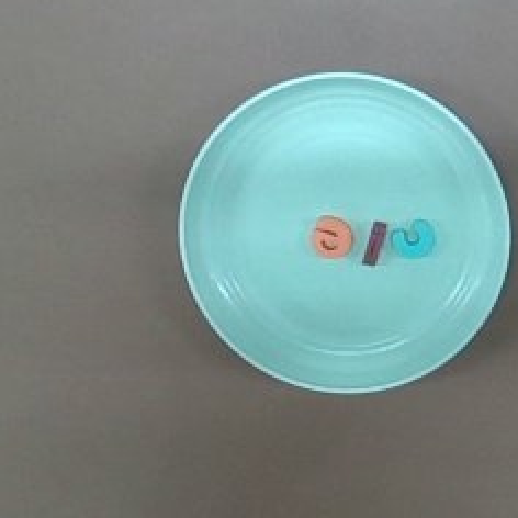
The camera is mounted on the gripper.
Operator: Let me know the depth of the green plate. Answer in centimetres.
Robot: 51.2
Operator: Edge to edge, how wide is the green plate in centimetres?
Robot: 19.6
